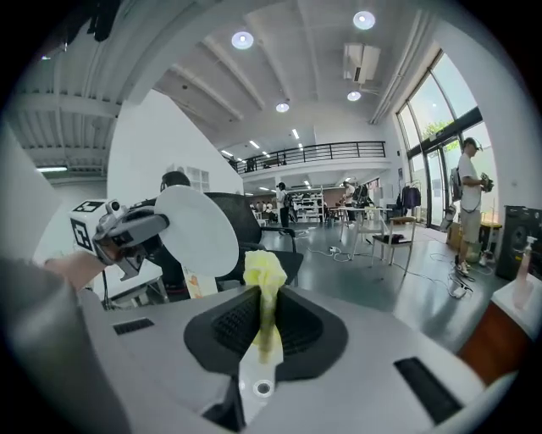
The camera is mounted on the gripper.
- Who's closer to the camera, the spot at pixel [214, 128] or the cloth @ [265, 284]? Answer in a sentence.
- The cloth @ [265, 284] is in front.
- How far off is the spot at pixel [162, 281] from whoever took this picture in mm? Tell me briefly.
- About 696 millimeters.
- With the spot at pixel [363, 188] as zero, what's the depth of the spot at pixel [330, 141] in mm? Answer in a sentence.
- The spot at pixel [330, 141] is 3138 millimeters farther back.
